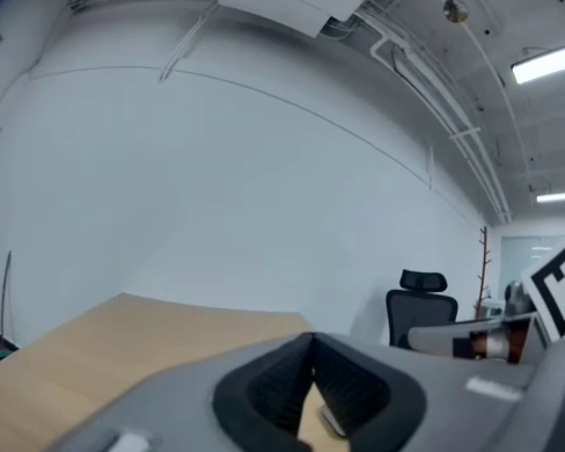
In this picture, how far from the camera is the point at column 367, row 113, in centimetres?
That's 141.2cm.
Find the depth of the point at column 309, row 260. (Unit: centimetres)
About 103.2cm.
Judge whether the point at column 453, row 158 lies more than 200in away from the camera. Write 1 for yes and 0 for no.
0
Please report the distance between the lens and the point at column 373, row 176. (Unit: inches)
Somewhere near 51.0in.
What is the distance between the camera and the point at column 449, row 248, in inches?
It's 65.4in away.
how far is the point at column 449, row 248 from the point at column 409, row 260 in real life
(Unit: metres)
Best guess: 1.045m.
